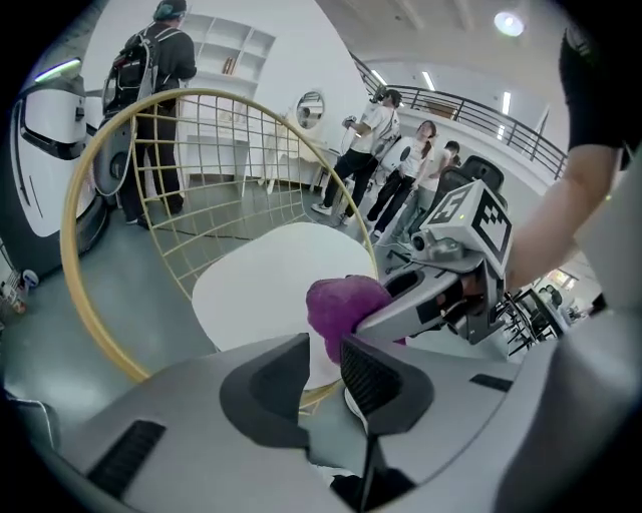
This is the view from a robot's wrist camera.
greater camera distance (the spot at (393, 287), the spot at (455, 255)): The spot at (393, 287)
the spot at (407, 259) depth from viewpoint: 143.0 cm
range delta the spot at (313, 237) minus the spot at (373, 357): 33.6 cm
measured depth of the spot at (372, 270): 40.0 cm
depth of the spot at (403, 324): 11.9 cm
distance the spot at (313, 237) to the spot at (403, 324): 32.9 cm
